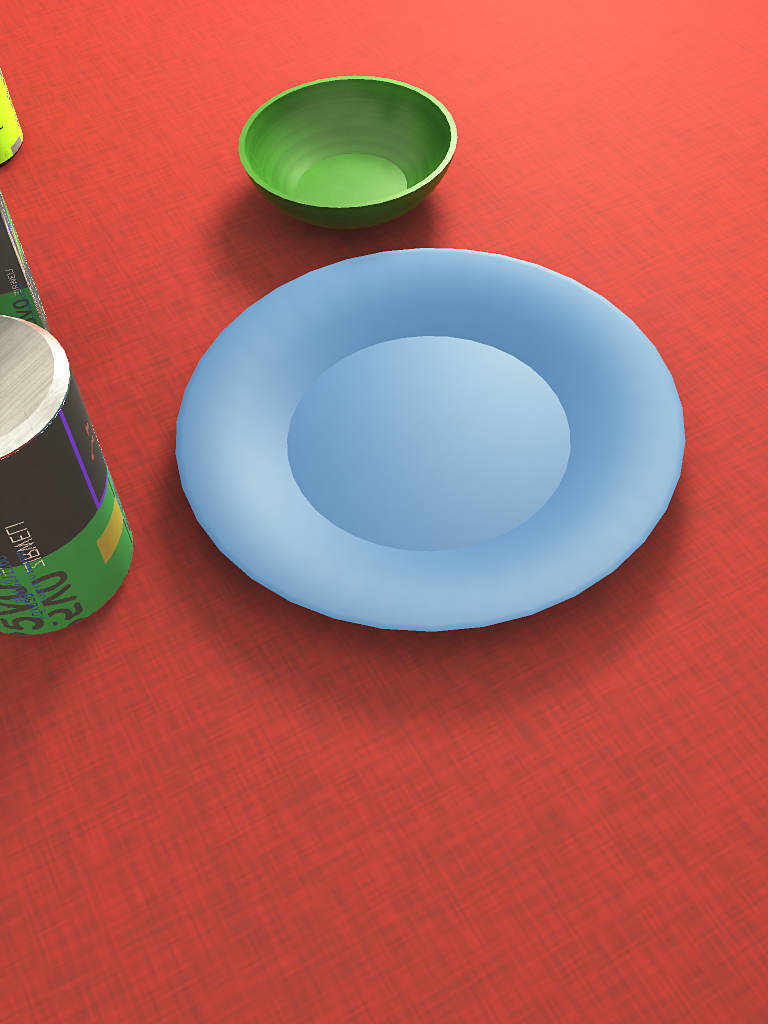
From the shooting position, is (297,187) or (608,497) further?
(297,187)

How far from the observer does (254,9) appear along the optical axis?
0.736 metres

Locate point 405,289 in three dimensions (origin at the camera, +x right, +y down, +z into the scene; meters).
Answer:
(0.010, -0.107, 0.552)

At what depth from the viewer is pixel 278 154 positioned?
24.36 inches

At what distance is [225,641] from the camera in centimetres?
45.2

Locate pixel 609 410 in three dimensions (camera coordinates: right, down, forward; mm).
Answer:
(99, -44, 502)

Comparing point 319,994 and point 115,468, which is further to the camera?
point 115,468

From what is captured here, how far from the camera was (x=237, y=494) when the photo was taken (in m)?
0.480

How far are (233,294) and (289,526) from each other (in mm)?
157

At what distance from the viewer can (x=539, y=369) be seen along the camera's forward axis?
52.7 centimetres

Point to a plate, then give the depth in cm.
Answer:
[430,439], 50.5 cm

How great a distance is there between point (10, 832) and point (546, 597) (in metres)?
0.213

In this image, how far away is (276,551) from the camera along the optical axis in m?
0.460

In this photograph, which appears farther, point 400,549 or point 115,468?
point 115,468

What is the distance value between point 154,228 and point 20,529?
0.258 meters

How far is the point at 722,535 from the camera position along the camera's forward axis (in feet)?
1.549

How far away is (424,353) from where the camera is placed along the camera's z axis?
0.537 m

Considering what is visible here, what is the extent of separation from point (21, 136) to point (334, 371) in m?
0.263
